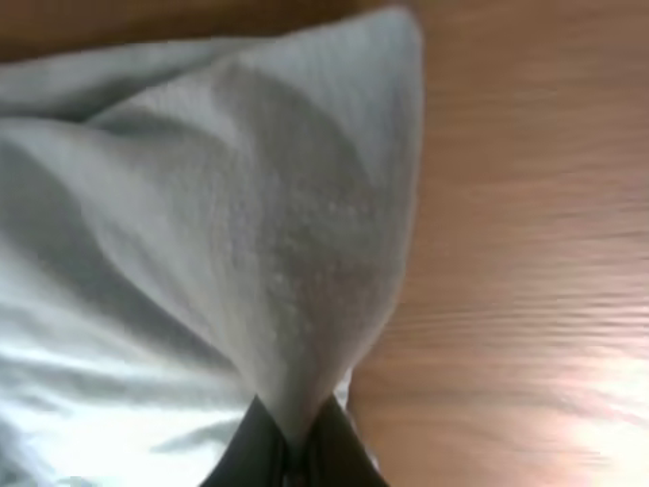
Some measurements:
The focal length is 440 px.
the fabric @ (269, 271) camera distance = 0.11 metres
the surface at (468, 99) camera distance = 0.10 metres
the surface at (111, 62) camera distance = 0.11 metres
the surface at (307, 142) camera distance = 0.10 metres
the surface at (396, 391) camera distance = 0.12 metres
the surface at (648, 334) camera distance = 0.10 metres
